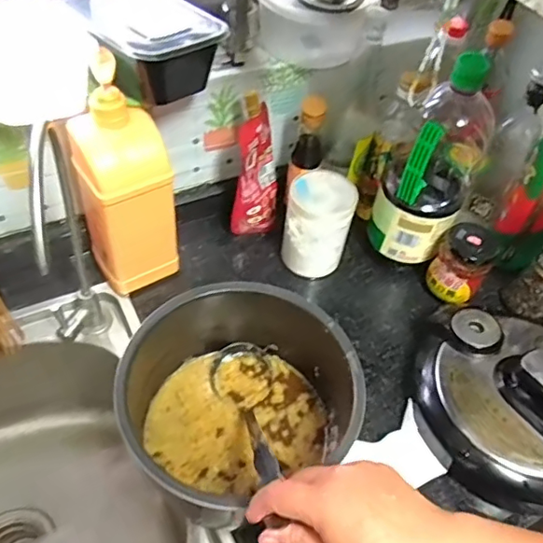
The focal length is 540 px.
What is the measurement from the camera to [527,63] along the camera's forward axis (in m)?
0.72

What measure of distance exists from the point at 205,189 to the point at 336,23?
27.4 centimetres

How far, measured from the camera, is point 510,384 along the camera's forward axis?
588 millimetres

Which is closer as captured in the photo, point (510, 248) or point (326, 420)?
point (326, 420)

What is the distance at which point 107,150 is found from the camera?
1.824 ft

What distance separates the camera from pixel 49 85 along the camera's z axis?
56.1cm

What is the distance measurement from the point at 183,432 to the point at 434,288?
14.83 inches

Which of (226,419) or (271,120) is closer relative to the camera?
(226,419)

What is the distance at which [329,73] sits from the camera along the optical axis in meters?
0.69

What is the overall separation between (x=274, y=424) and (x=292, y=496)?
8.57 inches

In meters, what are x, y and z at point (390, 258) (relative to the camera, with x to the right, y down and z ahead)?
(0.163, -0.017, 0.743)

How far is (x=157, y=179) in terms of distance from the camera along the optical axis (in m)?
0.59

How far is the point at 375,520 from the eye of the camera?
0.34 metres

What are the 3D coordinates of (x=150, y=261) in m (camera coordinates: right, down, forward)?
(-0.150, -0.012, 0.673)

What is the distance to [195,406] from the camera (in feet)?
1.90

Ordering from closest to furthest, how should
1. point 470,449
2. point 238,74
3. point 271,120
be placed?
point 470,449 → point 238,74 → point 271,120

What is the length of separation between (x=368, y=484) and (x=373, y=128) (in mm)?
529

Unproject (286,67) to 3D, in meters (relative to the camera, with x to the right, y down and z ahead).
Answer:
(0.020, -0.259, 0.691)

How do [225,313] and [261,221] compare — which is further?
[261,221]

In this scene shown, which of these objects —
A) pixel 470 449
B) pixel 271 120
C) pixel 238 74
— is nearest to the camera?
pixel 470 449

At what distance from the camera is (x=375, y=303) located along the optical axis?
72.5 centimetres

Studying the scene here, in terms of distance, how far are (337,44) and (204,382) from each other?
433mm

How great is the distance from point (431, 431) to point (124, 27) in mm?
542
